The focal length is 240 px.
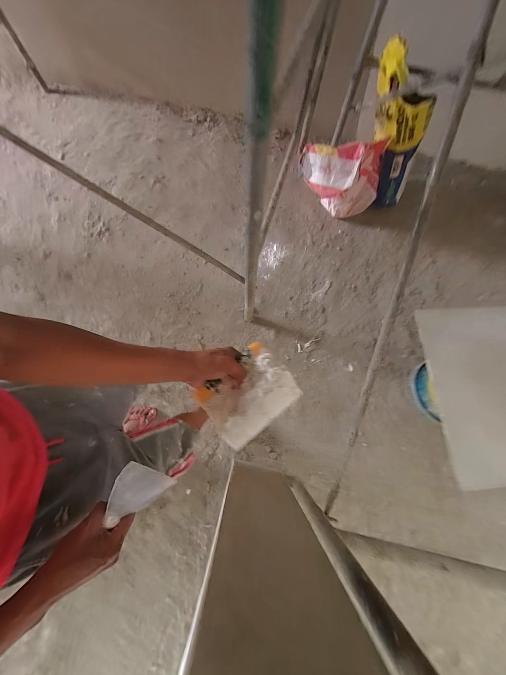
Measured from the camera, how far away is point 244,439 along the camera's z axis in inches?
14.95

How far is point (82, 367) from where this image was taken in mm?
322

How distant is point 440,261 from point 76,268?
2.045 metres

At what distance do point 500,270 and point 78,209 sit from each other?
8.153 ft

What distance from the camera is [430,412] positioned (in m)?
1.075

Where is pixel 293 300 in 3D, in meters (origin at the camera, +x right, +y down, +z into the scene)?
(0.213, -0.194, 1.276)

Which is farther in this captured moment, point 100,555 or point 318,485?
point 318,485

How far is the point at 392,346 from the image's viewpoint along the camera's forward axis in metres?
1.215

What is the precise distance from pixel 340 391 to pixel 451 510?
0.655 metres

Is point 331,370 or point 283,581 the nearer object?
point 283,581

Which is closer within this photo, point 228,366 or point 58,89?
point 228,366

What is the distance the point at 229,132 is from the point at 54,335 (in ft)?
6.126

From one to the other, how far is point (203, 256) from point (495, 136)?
1668 mm

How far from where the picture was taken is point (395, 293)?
1.713ft

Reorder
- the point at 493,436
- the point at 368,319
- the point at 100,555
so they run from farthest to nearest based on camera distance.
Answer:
the point at 368,319, the point at 493,436, the point at 100,555

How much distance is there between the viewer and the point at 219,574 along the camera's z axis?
32.6 cm

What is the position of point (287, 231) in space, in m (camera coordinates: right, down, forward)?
(0.201, -0.620, 1.408)

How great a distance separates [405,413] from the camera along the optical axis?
1150 mm

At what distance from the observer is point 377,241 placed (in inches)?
53.57

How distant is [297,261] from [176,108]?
1.385m

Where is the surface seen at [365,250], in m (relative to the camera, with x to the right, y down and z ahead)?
(0.632, -0.490, 1.350)

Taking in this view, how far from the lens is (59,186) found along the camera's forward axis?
1.463 metres

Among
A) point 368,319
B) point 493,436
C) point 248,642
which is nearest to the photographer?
point 248,642
